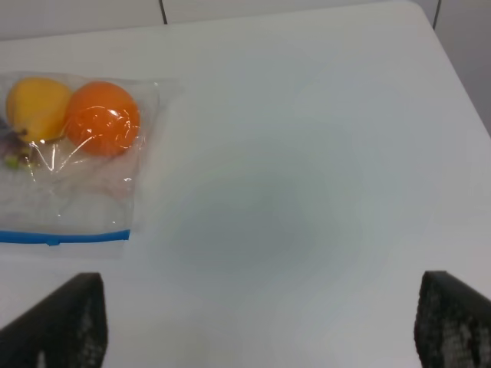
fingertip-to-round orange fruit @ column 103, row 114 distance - 394 mm
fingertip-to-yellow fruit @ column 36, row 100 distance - 432 mm
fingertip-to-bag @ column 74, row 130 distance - 408 mm
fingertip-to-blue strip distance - 376 mm
